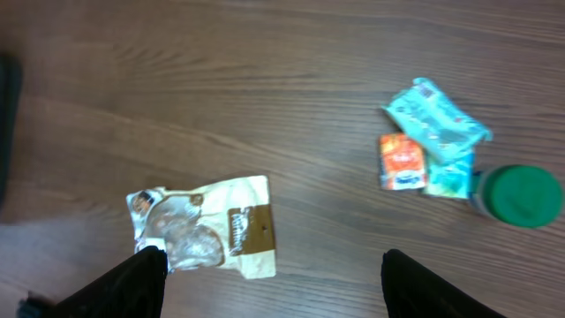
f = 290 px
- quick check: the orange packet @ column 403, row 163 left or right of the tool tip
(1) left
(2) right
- (2)
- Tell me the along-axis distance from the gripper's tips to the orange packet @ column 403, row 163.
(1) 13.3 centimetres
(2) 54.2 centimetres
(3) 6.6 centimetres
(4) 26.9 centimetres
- (4)
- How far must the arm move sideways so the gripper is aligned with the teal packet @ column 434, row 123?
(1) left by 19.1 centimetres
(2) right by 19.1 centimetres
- (2)
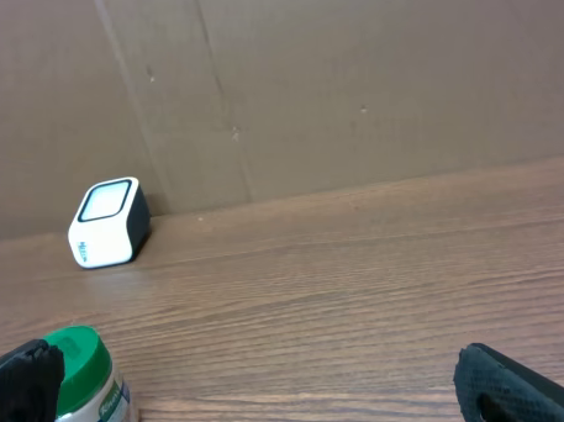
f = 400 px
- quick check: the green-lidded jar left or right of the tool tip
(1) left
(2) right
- (1)
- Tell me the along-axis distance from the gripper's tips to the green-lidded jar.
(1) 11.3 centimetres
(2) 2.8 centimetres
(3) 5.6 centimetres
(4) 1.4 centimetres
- (1)
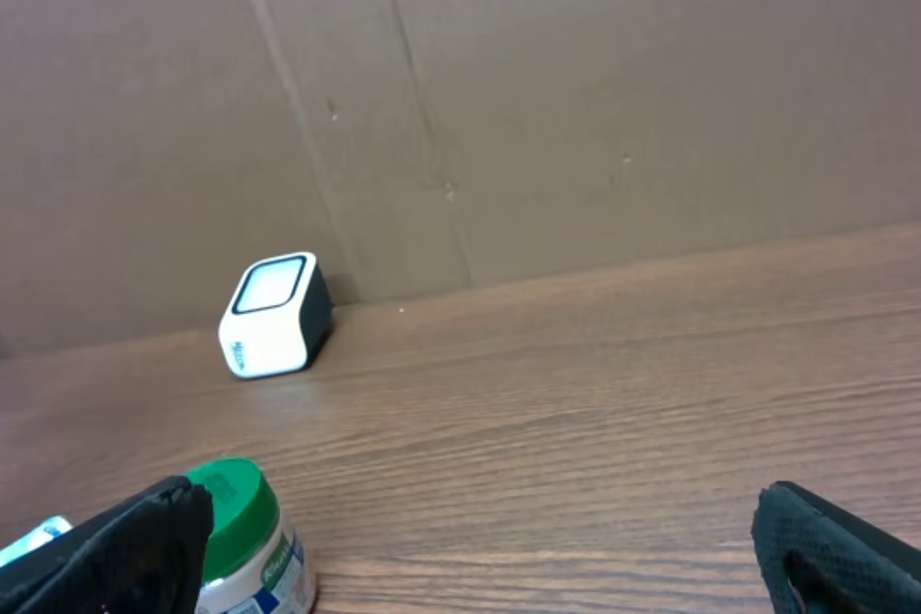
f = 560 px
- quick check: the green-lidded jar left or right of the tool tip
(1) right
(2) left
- (2)
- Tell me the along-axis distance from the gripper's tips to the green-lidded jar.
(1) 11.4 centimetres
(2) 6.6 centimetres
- (1)
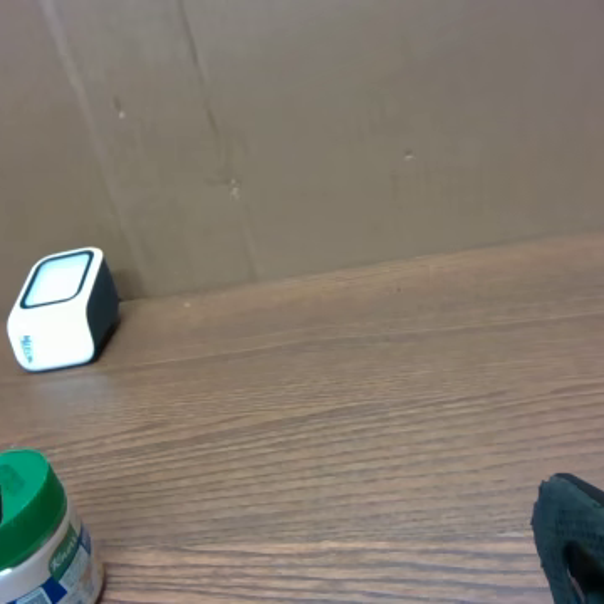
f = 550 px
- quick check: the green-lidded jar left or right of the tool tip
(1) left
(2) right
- (1)
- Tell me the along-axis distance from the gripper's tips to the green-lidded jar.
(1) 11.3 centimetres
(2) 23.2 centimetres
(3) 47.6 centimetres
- (1)
